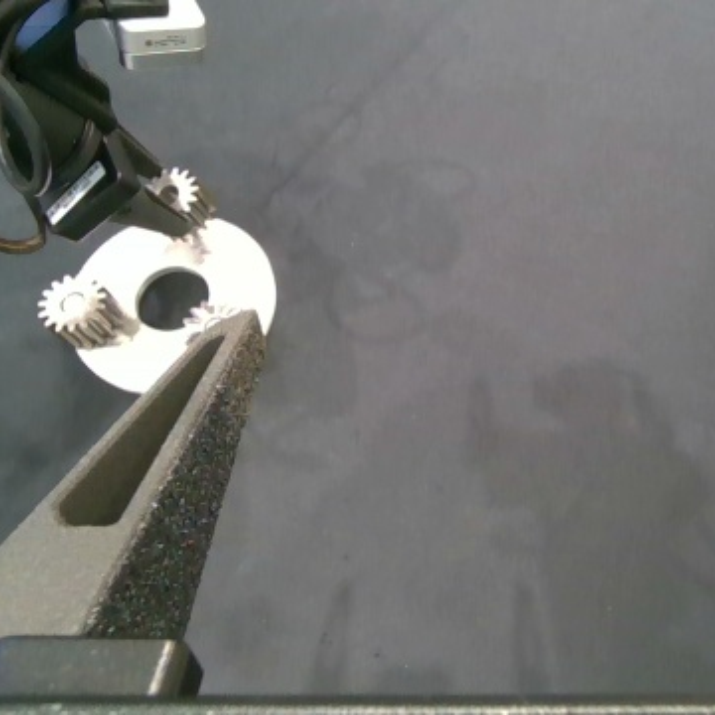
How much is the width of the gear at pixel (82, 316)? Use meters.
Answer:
0.052 m
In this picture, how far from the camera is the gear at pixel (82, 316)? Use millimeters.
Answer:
413 mm
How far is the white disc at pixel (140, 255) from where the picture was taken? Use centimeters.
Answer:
44.9 cm
